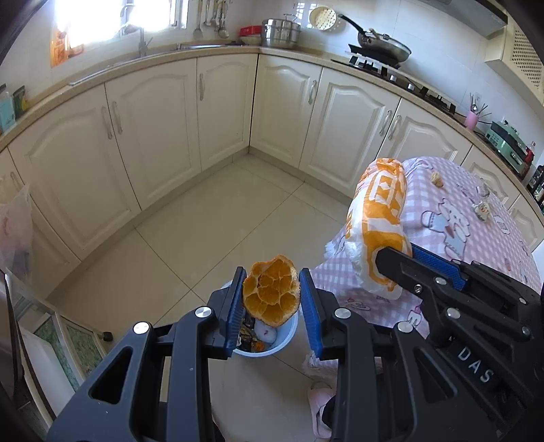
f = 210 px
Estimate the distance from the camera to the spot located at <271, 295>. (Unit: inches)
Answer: 4 in
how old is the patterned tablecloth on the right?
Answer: Can't tell the tablecloth's age from a photo.
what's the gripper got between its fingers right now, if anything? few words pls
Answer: a crinkled orange-brown round object
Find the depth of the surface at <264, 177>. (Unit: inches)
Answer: 52 in
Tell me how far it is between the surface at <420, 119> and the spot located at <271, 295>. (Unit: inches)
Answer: 39 in
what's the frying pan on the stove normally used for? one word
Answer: cooking
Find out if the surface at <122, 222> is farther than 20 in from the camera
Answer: yes
